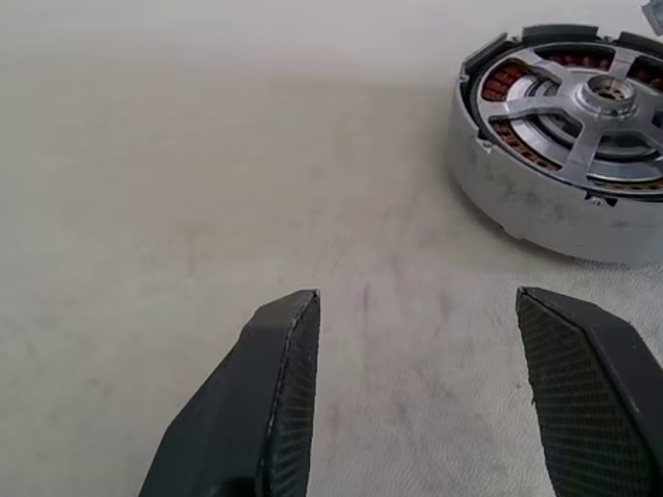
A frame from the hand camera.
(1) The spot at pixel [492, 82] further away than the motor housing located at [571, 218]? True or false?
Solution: true
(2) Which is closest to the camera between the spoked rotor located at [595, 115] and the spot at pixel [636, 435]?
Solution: the spot at pixel [636, 435]
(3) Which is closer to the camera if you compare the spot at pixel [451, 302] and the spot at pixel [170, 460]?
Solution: the spot at pixel [170, 460]
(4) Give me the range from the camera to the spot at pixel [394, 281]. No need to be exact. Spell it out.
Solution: sixteen centimetres
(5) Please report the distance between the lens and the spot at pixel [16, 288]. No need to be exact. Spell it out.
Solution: fifteen centimetres
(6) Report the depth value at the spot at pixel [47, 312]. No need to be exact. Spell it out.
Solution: fifteen centimetres
